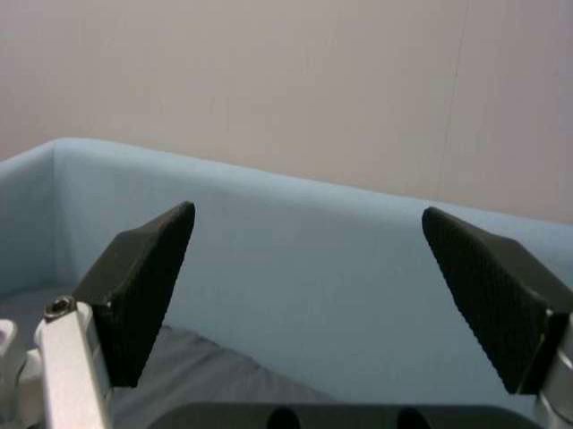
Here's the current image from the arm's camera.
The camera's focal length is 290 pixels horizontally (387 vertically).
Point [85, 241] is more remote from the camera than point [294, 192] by 12.1 centimetres.
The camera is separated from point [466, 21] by 38.7 centimetres.
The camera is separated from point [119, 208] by 45.7 centimetres.
